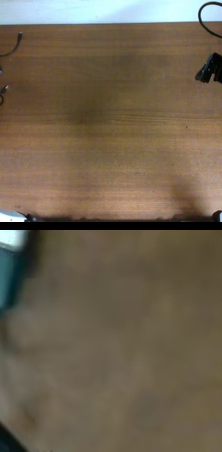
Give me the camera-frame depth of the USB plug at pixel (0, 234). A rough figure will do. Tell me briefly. I'd estimate 4 inches.
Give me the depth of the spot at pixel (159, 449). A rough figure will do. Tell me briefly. I'd estimate 7 inches.
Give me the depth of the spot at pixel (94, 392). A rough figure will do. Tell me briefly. I'd estimate 6 inches.
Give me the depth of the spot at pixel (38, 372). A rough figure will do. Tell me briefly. I'd estimate 6 inches.
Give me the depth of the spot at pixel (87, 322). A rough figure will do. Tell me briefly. I'd estimate 5 inches.
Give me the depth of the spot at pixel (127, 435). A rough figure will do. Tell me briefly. I'd estimate 7 inches.
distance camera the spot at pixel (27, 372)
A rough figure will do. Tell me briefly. I'd estimate 6 inches.
